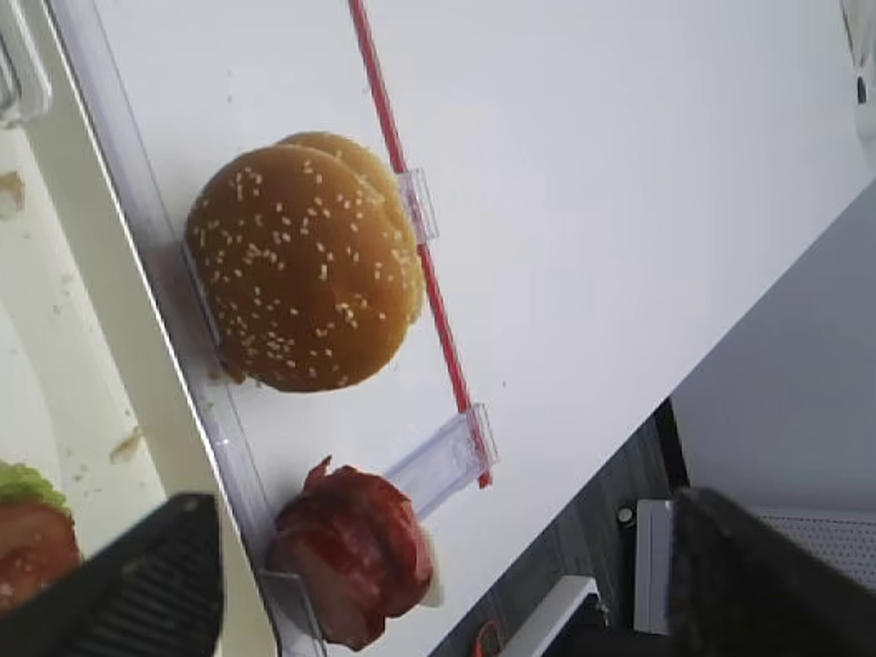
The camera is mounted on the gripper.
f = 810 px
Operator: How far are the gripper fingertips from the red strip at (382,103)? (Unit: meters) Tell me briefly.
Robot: 0.345 m away.
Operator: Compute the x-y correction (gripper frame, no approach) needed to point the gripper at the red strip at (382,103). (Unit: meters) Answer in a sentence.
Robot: You'd move 0.029 m left and 0.039 m up.
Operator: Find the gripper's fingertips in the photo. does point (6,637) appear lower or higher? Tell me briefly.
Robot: In the photo, point (6,637) appears lower than the gripper's fingertips.
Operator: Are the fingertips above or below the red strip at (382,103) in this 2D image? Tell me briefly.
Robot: The fingertips appear below the red strip at (382,103) in the 2D image.
